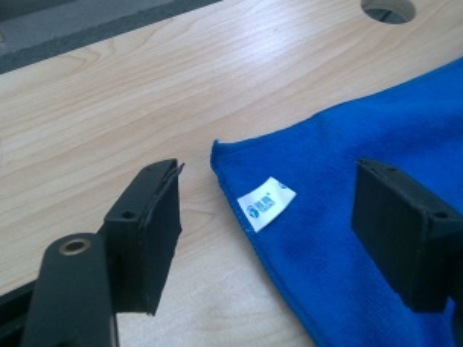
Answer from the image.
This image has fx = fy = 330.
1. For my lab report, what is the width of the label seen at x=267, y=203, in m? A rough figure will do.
Approximately 0.02 meters
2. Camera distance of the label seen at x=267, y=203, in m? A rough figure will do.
Approximately 0.19 meters
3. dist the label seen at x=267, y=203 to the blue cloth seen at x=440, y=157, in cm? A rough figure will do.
Approximately 12 centimeters
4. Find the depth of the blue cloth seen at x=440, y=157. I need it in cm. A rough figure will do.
Approximately 21 centimeters
